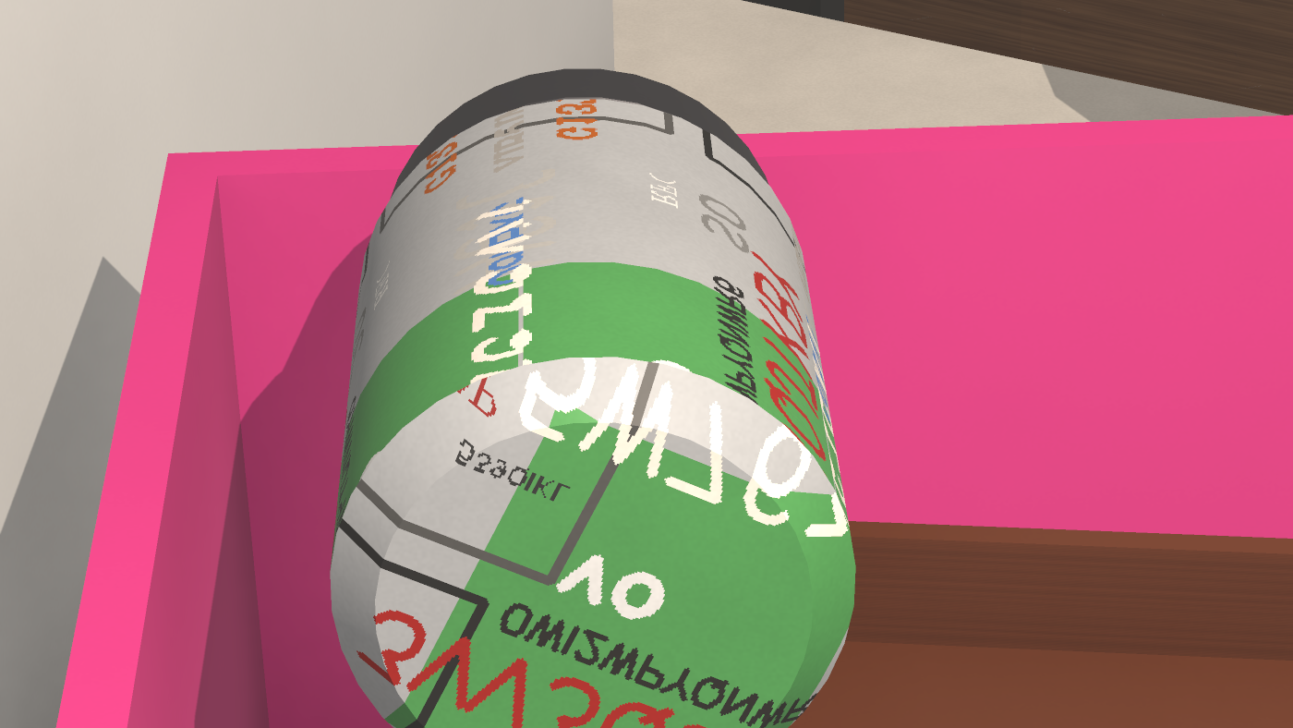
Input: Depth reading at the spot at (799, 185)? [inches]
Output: 20.9
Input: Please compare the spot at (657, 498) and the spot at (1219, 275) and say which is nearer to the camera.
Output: spot at (657, 498)
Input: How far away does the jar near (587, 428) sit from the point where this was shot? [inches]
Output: 15.8
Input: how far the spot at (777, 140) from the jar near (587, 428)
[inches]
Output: 5.6
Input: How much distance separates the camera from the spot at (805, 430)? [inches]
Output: 16.4
